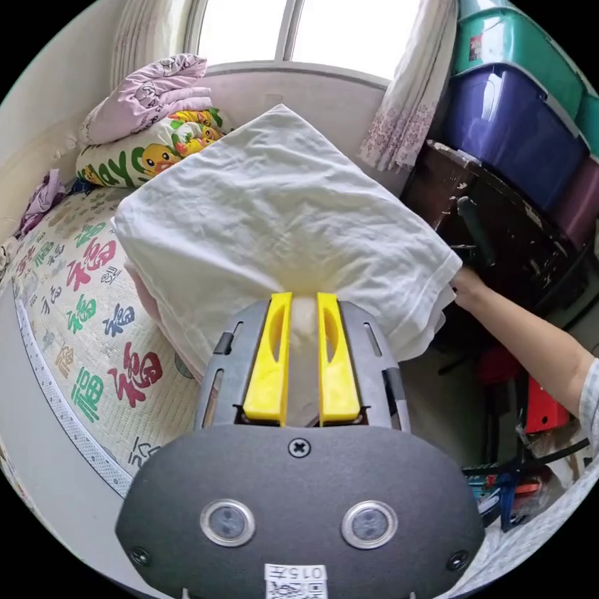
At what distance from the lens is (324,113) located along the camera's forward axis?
63.4 cm

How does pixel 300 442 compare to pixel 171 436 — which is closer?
pixel 300 442

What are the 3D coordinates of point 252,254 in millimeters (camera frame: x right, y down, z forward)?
(-40, -38, 165)

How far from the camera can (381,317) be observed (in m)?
0.150

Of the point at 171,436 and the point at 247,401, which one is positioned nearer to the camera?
the point at 247,401

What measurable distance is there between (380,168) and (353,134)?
0.222m

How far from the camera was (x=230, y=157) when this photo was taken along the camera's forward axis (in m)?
0.186

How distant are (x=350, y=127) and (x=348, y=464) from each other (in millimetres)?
1018

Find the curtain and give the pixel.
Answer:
(416,114)

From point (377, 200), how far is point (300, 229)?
94 mm

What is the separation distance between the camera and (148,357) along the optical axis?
27.0 centimetres

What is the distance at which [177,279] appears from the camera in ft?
0.552

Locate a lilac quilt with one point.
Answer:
(149, 93)

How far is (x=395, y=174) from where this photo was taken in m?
0.719

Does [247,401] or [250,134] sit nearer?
[247,401]

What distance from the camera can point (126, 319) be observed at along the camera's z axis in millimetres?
295

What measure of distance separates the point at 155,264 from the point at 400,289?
0.760 feet

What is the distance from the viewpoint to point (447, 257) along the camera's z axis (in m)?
0.176

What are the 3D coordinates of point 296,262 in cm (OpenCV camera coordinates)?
(-0.3, -3.1, 16.6)
